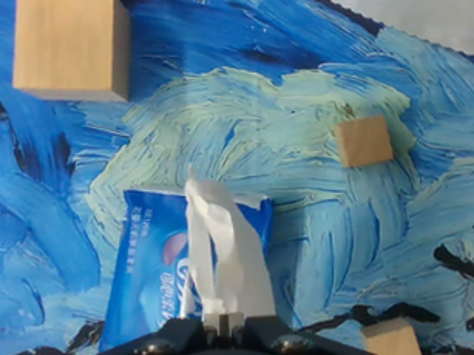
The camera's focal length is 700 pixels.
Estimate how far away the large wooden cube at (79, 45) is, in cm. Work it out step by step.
True size ≈ 6.7 cm
Edge pixels: (16, 45), (128, 45)
Size in pixels = 128 − 16 = 112 px
Distance from the camera = focal length × true size / size in pixels = 700 × 6.7 / 112 = 41.9 cm
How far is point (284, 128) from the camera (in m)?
0.460
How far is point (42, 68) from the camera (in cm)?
40.7
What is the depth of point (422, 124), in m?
0.462
